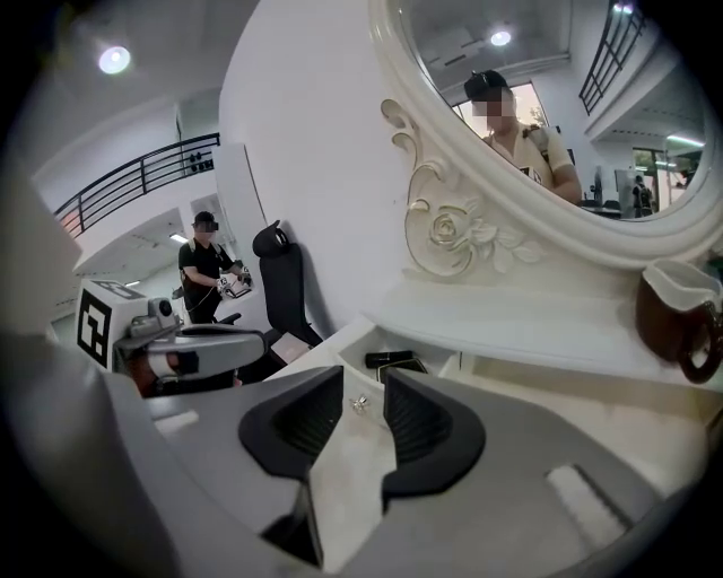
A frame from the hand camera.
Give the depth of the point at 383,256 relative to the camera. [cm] Roughly 41.9 centimeters.
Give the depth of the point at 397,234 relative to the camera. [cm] I'd estimate 36.0 centimeters.
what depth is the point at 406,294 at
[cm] I'd estimate 30.0 centimeters.
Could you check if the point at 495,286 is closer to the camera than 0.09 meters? No
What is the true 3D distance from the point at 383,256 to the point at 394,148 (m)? roughly 0.240 meters
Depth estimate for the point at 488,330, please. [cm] Roughly 15.9 centimeters.
